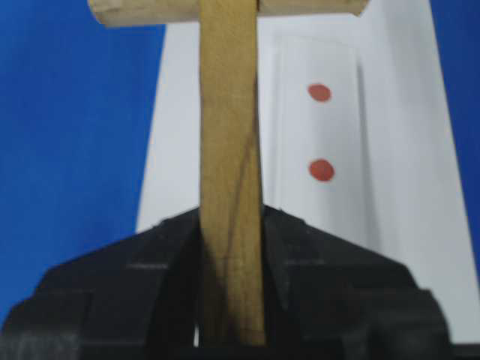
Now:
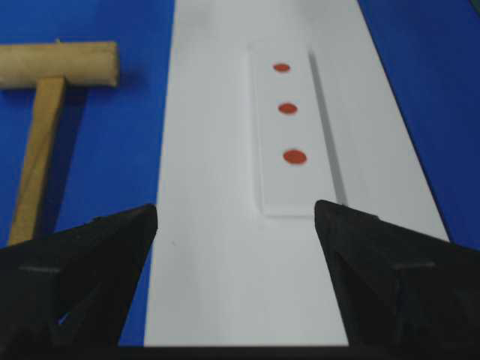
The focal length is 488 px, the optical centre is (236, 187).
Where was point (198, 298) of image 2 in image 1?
out of view
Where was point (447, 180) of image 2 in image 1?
out of view
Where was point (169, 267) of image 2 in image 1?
out of view
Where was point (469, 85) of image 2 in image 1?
out of view
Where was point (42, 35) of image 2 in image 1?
out of view
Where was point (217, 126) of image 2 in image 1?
hidden
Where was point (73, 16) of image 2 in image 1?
out of view
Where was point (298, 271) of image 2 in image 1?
out of view
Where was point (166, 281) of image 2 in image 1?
out of view
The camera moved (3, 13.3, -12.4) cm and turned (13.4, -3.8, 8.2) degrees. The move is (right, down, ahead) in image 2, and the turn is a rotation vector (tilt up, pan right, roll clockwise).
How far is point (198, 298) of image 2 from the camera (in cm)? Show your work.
Match in image 1: out of view, so can't triangulate
Depth by eye ~ 32.1 cm
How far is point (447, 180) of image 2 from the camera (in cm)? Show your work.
Match in image 1: out of view, so can't triangulate
Depth by eye ~ 39.4 cm
